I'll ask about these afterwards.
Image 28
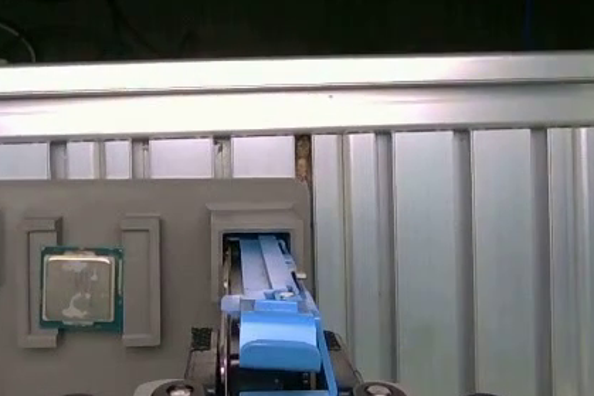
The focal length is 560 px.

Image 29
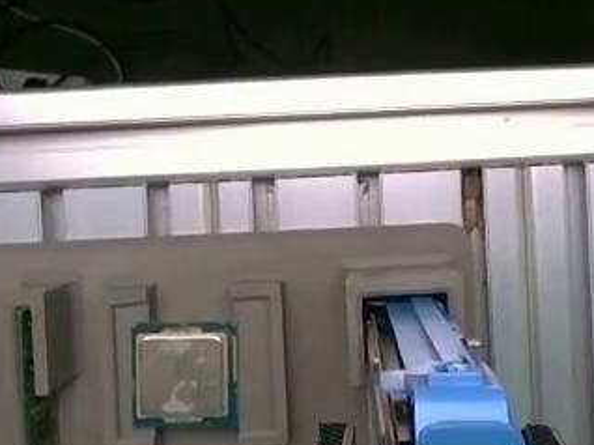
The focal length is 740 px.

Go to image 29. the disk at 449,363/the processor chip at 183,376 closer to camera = the disk
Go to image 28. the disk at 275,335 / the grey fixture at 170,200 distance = 14.7 centimeters
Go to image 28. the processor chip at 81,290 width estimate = 3.6 centimeters
